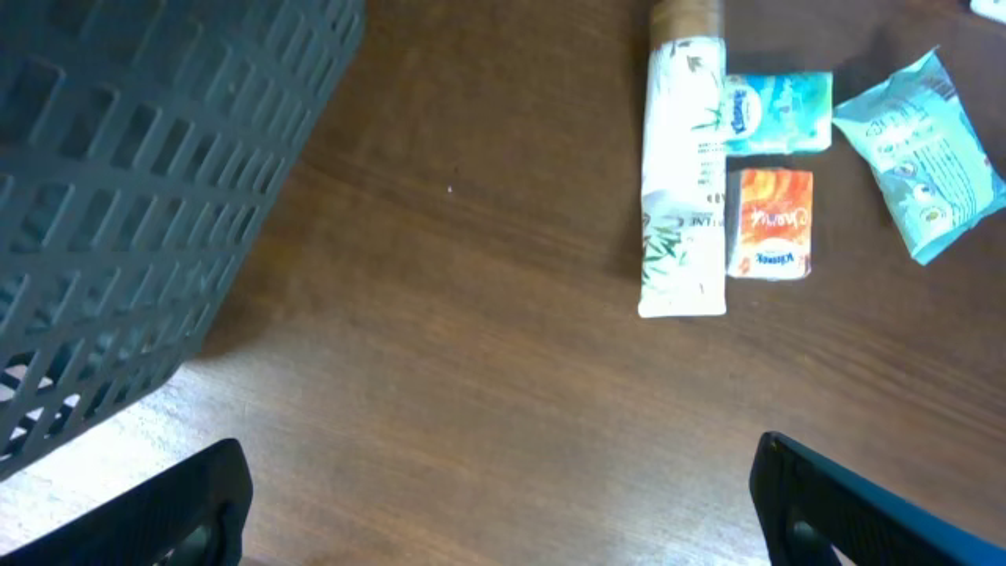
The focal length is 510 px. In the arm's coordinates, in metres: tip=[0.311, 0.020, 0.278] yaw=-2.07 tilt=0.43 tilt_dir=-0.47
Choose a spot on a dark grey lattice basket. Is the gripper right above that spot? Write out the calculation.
Dark grey lattice basket: pixel (165, 93)
Spot straight below the gripper: (509, 319)
Error right in the picture: about -0.135 m
Error up in the picture: about 0.104 m
Picture right, in the arm's axes = (cos(yaw), sin(yaw)) = (cos(-2.07), sin(-2.07)) = (-0.479, -0.878)
Picture up, in the arm's axes = (-sin(yaw), cos(yaw)) = (0.878, -0.479)
Move = error right * picture right + error up * picture up = -0.135 * (-0.479, -0.878) + 0.104 * (0.878, -0.479) = (0.156, 0.069) m
Goal = tip + move = (0.311, 0.020) + (0.156, 0.069) = (0.467, 0.089) m
Length of the move = sqrt(0.156^2 + 0.069^2) = 0.171 m
Lined up (within 0.02 m)? 0.171 >= 0.02, so no
